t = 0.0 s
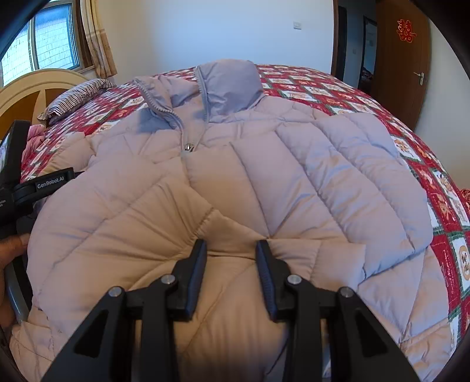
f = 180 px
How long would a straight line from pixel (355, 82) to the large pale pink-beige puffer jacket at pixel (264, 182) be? 443.4 centimetres
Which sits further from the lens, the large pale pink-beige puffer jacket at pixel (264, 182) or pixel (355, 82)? pixel (355, 82)
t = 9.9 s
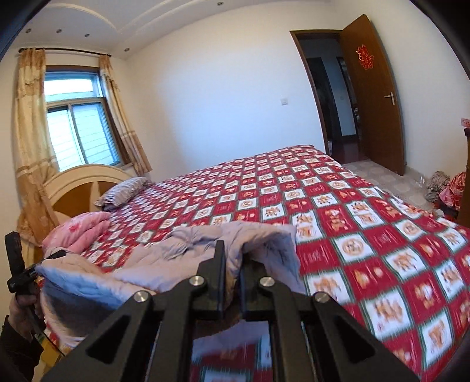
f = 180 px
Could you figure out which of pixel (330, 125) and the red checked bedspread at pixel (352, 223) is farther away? pixel (330, 125)
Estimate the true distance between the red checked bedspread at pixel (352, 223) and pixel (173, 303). 49.2 centimetres
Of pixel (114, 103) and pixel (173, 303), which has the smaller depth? pixel (173, 303)
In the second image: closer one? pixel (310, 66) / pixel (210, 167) pixel (210, 167)
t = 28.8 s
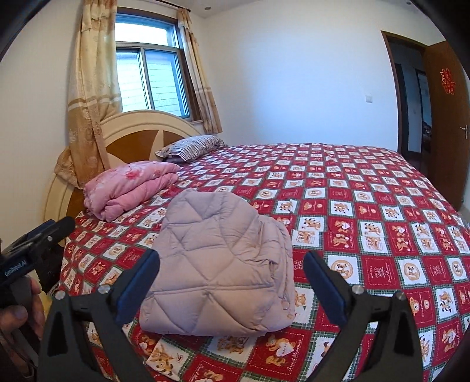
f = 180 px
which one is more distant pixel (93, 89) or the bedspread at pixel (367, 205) pixel (93, 89)
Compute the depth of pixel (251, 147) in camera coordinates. 153.1 centimetres
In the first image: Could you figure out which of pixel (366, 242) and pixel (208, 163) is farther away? pixel (208, 163)
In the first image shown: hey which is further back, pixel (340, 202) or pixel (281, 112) pixel (281, 112)
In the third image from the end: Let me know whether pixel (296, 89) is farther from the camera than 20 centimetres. yes
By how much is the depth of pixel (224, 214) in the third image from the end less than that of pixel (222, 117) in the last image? 220.5 centimetres
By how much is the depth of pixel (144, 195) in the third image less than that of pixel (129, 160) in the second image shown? 122.3 centimetres
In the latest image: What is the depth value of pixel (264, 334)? 22.4 centimetres
